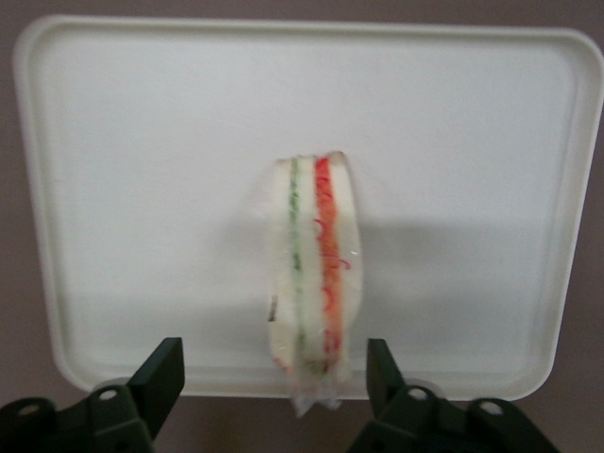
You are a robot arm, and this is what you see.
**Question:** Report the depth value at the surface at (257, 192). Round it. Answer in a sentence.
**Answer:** The surface at (257, 192) appears at a camera distance of 0.26 m.

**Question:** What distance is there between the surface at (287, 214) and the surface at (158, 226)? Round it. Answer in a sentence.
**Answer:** The Euclidean distance from the surface at (287, 214) to the surface at (158, 226) measures 0.10 m.

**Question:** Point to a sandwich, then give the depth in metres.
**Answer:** (312, 274), 0.23 m

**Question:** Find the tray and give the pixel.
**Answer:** (142, 142)

